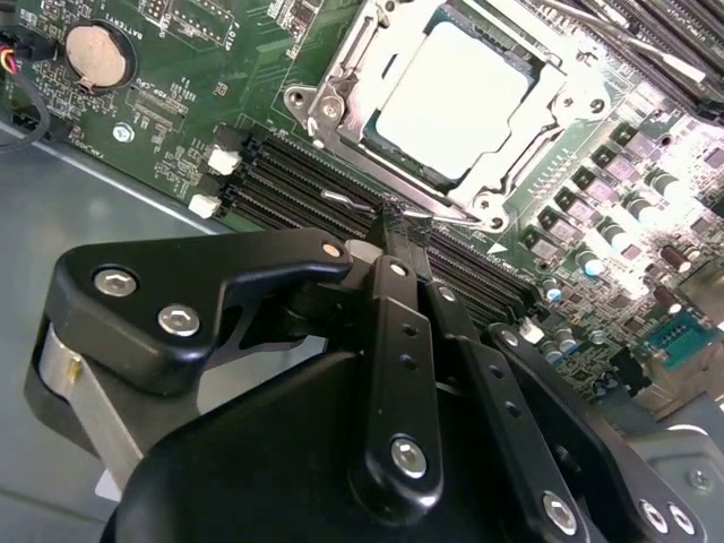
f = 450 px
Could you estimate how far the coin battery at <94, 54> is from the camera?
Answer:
Approximately 15.3 centimeters
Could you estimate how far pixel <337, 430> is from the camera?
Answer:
Approximately 7.1 centimeters
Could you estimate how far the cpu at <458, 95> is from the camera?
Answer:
Approximately 15.4 centimeters
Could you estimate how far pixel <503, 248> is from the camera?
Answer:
Approximately 19.4 centimeters
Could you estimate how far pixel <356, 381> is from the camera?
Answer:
Approximately 8.2 centimeters
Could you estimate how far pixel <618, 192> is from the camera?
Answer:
Approximately 17.7 centimeters
